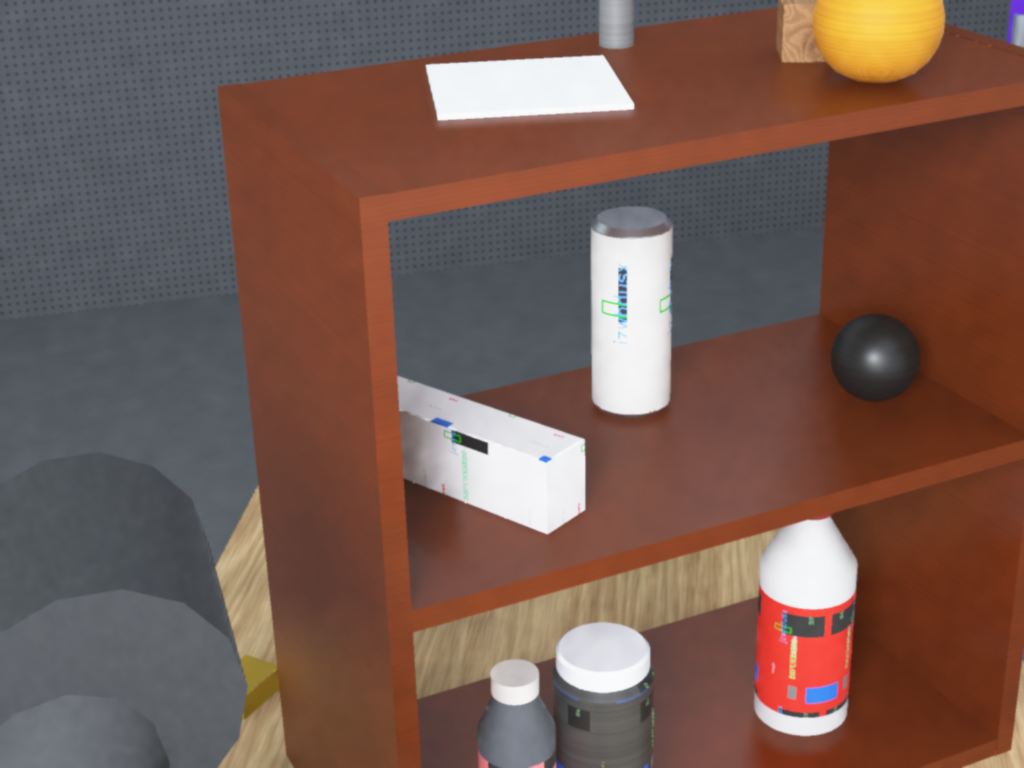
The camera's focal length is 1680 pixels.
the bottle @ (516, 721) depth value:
104 centimetres
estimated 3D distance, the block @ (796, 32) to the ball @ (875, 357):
22 centimetres
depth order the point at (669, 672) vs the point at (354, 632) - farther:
The point at (669, 672)
